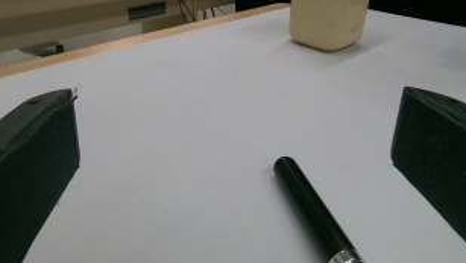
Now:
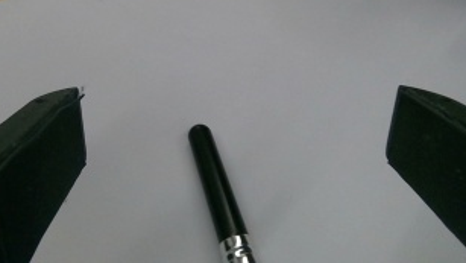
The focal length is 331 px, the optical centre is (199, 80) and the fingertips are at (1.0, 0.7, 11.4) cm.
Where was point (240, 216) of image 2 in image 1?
[343, 233]
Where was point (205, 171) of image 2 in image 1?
[297, 194]
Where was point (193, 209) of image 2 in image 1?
[285, 232]
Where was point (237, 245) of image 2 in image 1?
[349, 259]
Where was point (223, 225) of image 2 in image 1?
[329, 242]
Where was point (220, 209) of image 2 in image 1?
[322, 227]
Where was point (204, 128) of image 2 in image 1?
[289, 159]
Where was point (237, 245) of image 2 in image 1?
[349, 260]
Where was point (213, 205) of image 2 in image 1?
[312, 224]
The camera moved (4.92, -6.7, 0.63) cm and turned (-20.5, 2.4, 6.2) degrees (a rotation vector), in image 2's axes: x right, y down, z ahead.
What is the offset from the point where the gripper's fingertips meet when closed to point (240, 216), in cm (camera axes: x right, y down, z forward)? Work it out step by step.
Match in image 1: (343, 233)
Lens distortion: small
Corrected for the turn = (343, 233) rotated by (20.5, -2.4, -6.2) degrees = (324, 90)
Parallax in y = 90 - 216 = -126 px
Pixels from centre = 90 - 80 = 10 px
Depth = (focal length * move down - pixels from centre * move ahead) / parallax = (331 * (-6.7) - 10 * 0.63) / (-126) = (-2217.7 - 6.3) / (-126) = -2224 / (-126) = 17.7 cm
Right of the camera = (x - centre x) * depth / focal length = (240 - 199) * 17.7 / 331 = 2.2 cm
Down from the camera = (y - centre y) * depth / focal length = (216 - 80) * 17.7 / 331 = 7.3 cm
From the fingertips = (right, down, depth) - fingertips = (2.2, 7.3, 17.7) - (1.0, 0.7, 11.4) = (1.2, 6.6, 6.3) cm
Would the fingertips close on that exact spot? no
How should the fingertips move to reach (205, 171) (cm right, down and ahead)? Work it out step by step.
Match in image 1: (297, 194)
Lens distortion: small
Corrected for the turn = (297, 194) rotated by (20.5, -2.4, -6.2) degrees = (282, 61)
Parallax in y = 61 - 171 = -110 px
Pixels from centre = 61 - 80 = -19 px
Depth = (focal length * move down - pixels from centre * move ahead) / parallax = (331 * (-6.7) - (-19) * 0.63) / (-110) = (-2217.7 - (-11.97)) / (-110) = -2205.73 / (-110) = 20.1 cm
Right of the camera = (x - centre x) * depth / focal length = (205 - 199) * 20.1 / 331 = 0.4 cm
Down from the camera = (y - centre y) * depth / focal length = (171 - 80) * 20.1 / 331 = 5.5 cm
From the fingertips = (right, down, depth) - fingertips = (0.4, 5.5, 20.1) - (1.0, 0.7, 11.4) = (-0.6, 4.8, 8.7) cm
Would the fingertips close on that exact spot? no
